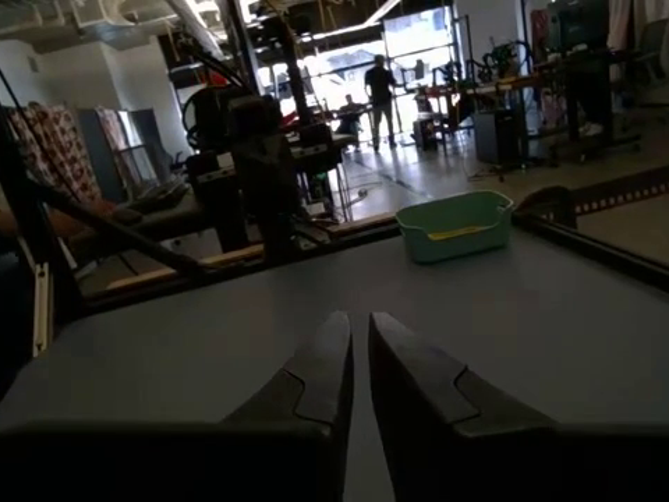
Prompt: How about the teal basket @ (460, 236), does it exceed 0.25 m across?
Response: No

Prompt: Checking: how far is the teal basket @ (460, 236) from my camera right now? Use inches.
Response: 25 in

